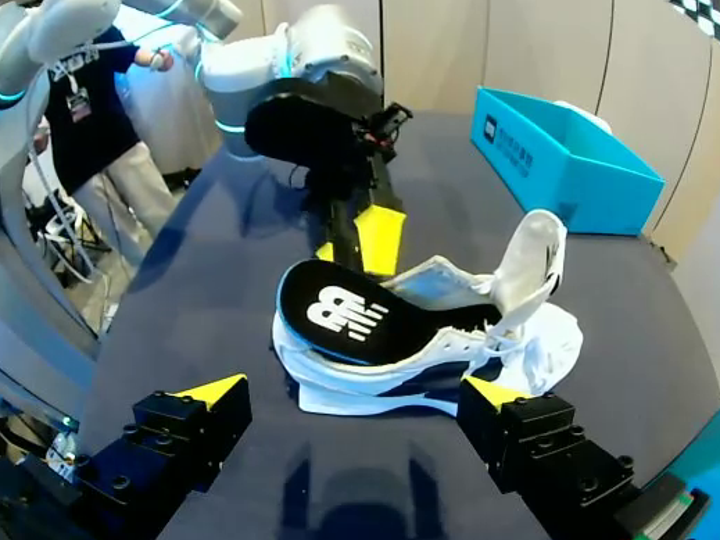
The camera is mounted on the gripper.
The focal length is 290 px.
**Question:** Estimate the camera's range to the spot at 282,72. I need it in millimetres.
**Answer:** 255 millimetres

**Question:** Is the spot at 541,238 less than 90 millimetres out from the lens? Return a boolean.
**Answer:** false

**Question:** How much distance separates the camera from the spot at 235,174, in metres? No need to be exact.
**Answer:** 0.55 metres

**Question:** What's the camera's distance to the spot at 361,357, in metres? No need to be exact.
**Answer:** 0.17 metres

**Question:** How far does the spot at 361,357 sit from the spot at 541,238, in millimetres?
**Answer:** 136 millimetres

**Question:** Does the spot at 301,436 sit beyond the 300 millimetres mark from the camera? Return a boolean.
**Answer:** false

